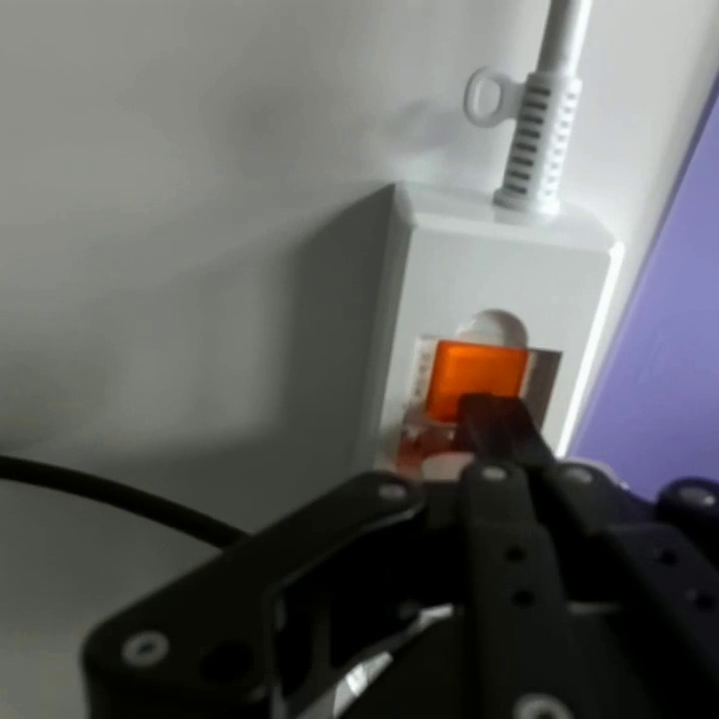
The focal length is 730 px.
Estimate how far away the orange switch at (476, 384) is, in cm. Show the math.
Actual size ~ 2.1 cm
Opposite edges: (430, 379), (519, 389)
Size in the image = sqrt((519 - 430)**2 + (389 - 379)**2) = 90 px
Distance from the camera = focal length * actual size / size in the image = 730 * 2.1 / 90 = 17.0 cm
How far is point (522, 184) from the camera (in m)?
0.167
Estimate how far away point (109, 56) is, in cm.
17.6
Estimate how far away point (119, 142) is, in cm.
18.4
